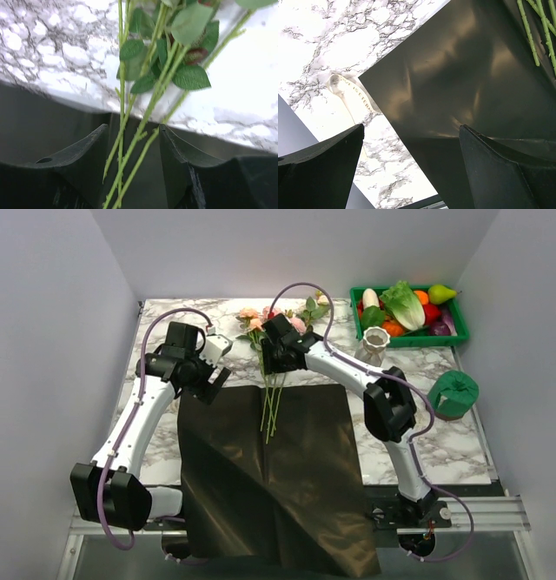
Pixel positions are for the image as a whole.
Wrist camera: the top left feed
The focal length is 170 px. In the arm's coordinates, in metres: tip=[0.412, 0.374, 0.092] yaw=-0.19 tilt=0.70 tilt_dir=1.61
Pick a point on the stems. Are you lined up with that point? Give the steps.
Stems: pixel (142, 126)
Spot straight below the gripper: (142, 114)
Offset right in the picture ≈ 0.000 m
Offset up in the picture ≈ -0.015 m
Picture right, in the arm's axes = (cos(yaw), sin(yaw)) = (cos(-0.19), sin(-0.19)) = (0.982, -0.189)
Picture up, in the arm's axes = (-sin(yaw), cos(yaw)) = (0.189, 0.982)
Move = offset right · picture right + offset up · picture up = 0.000 · (0.982, -0.189) + (-0.015) · (0.189, 0.982) = (-0.003, -0.015) m
New position = tip + move = (0.412, 0.374) + (-0.003, -0.015) = (0.409, 0.359) m
Distance to move = √((-0.003)² + (-0.015)²) = 0.015 m
Lined up (within 0.02 m)? 0.015 < 0.02, so yes
